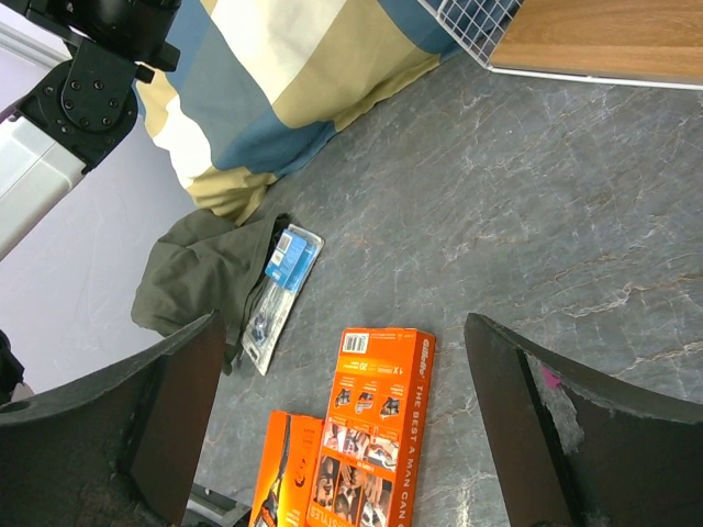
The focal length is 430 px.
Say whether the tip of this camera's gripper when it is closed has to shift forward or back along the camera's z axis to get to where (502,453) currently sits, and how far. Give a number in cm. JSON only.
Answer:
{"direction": "back", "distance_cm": 3.5}

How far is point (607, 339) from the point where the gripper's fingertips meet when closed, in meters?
0.190

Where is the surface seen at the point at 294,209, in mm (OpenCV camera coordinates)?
(-84, -85, 658)

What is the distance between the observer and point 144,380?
92 millimetres

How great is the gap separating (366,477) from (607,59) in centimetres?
35.6

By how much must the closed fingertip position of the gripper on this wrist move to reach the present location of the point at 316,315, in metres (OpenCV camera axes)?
(-0.037, 0.040, 0.365)

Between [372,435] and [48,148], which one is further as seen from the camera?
[372,435]

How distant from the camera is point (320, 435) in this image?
40.0cm

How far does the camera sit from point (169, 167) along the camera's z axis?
3.079ft

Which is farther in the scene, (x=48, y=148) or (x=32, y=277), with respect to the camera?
(x=32, y=277)

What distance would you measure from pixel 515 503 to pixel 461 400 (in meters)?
0.222

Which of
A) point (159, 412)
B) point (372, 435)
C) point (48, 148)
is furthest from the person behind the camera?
point (372, 435)

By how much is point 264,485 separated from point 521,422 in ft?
1.371

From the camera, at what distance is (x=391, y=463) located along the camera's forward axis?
32.0cm

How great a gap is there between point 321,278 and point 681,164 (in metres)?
0.374

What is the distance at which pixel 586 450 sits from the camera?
2.93 inches

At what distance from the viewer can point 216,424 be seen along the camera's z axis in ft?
2.082

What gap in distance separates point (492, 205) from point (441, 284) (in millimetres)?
79

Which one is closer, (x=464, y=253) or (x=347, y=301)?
(x=464, y=253)

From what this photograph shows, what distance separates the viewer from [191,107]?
26.02 inches

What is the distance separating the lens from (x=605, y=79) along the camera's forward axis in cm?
30.8

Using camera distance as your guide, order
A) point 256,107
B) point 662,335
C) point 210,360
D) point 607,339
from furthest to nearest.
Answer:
point 256,107 > point 607,339 > point 662,335 > point 210,360

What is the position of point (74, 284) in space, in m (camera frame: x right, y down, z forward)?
(-0.505, 0.038, 0.780)

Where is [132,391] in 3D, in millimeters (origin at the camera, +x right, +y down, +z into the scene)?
(-44, 26, 86)

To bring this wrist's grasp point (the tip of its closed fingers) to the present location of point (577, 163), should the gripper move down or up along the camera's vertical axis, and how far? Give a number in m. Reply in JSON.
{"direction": "up", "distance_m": 0.094}

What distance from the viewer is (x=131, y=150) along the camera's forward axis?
89.7 centimetres

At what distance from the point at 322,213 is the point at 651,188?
1.293 ft
